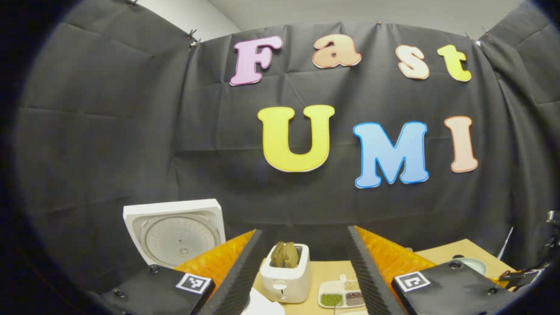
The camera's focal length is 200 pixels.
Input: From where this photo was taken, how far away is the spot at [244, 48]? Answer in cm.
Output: about 94.5 cm
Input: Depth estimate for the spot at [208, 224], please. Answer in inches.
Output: about 18.2 in
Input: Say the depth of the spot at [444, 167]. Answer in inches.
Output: about 26.6 in
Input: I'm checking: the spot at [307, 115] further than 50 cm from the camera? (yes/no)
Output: yes
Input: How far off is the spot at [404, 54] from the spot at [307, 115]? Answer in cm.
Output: about 65.1 cm
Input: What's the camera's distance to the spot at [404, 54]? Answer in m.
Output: about 0.717 m
